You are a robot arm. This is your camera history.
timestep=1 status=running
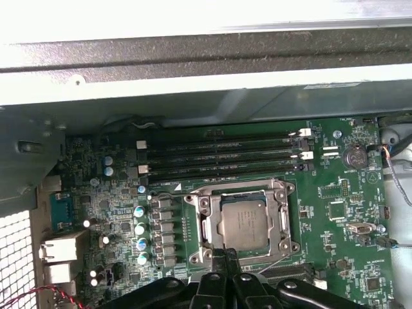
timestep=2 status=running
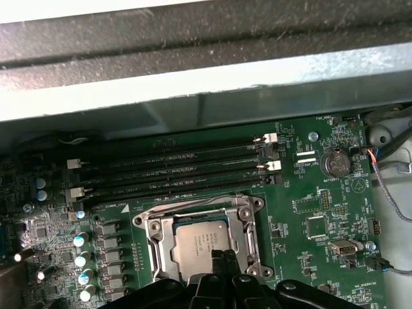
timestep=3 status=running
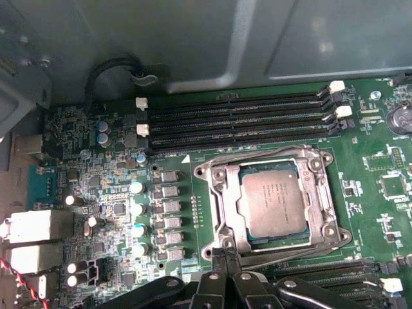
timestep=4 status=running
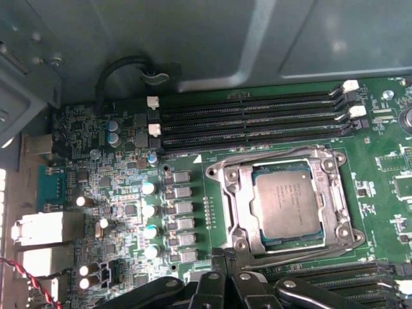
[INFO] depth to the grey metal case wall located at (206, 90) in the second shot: 52 mm
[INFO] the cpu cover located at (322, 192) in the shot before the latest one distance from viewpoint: 176 mm
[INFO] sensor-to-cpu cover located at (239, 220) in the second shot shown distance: 197 mm
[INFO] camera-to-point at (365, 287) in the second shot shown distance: 206 mm
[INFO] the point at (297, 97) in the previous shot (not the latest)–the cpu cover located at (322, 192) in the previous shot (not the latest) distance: 75 mm
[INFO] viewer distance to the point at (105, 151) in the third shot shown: 187 mm
